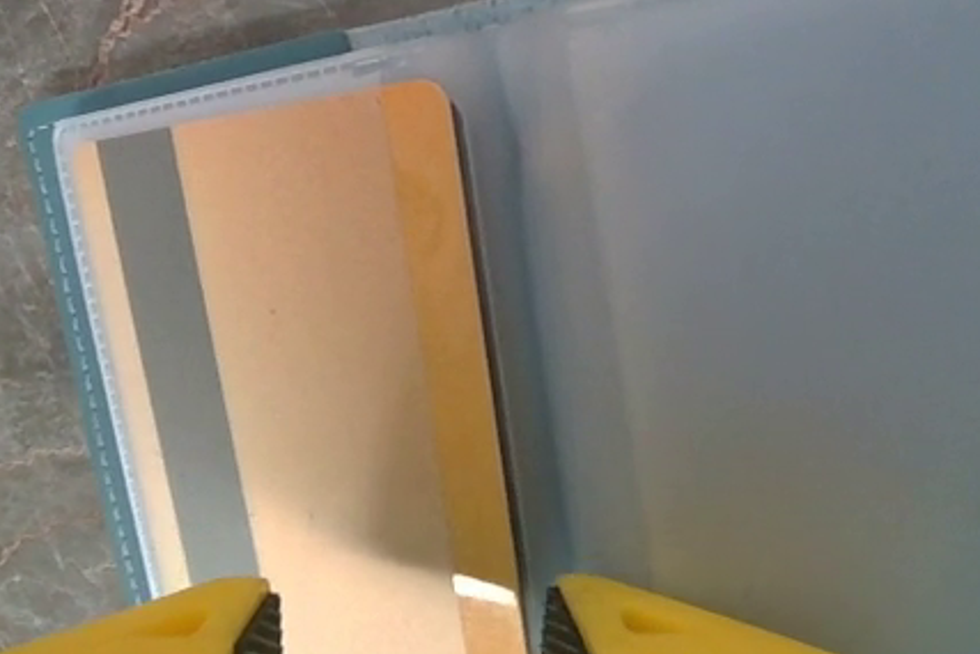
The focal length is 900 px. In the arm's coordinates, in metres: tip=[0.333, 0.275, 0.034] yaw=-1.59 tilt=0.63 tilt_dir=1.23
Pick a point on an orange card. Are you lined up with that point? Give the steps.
Orange card: at (320, 400)
Where the gripper would land if it went straight down: (445, 584)
Error right in the image ≈ -0.016 m
Error up in the image ≈ 0.019 m
Image right, in the arm's axes = (cos(yaw), sin(yaw)) = (cos(-1.59), sin(-1.59)) = (-0.019, -1.000)
Image up, in the arm's axes = (-sin(yaw), cos(yaw)) = (1.000, -0.019)
Move = error right * image right + error up * image up = -0.016 * (-0.019, -1.000) + 0.019 * (1.000, -0.019) = (0.019, 0.016) m
Goal = tip + move = (0.333, 0.275) + (0.019, 0.016) = (0.352, 0.291) m
Length of the move = sqrt(0.019^2 + 0.016^2) = 0.025 m
Lined up (within 0.02 m)? 0.025 >= 0.02, so no
